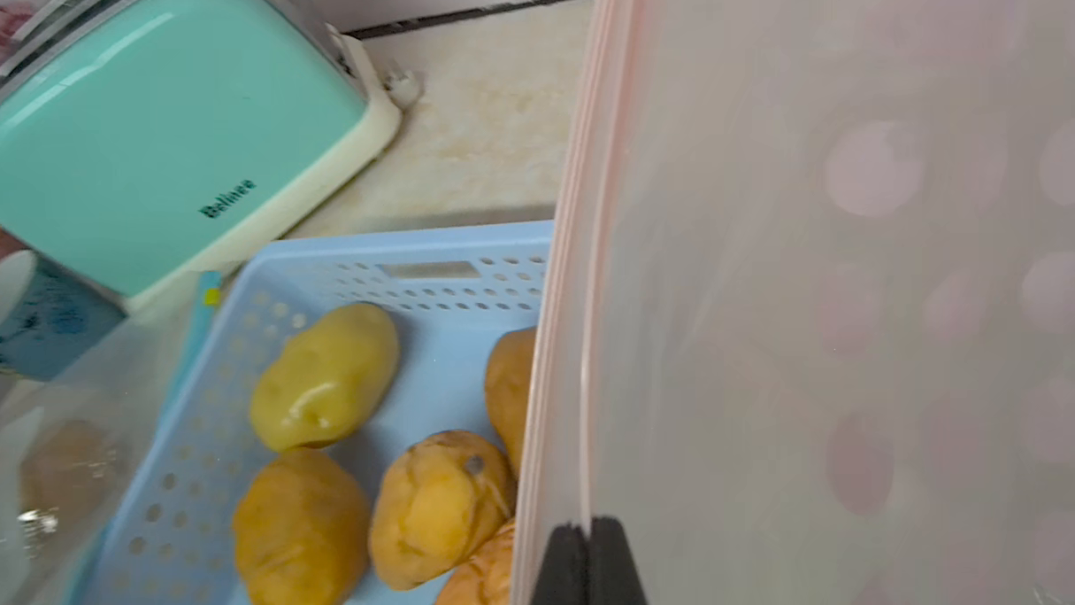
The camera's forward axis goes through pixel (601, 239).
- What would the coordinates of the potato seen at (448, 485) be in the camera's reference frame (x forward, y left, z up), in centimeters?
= (25.7, 6.1, -10.7)
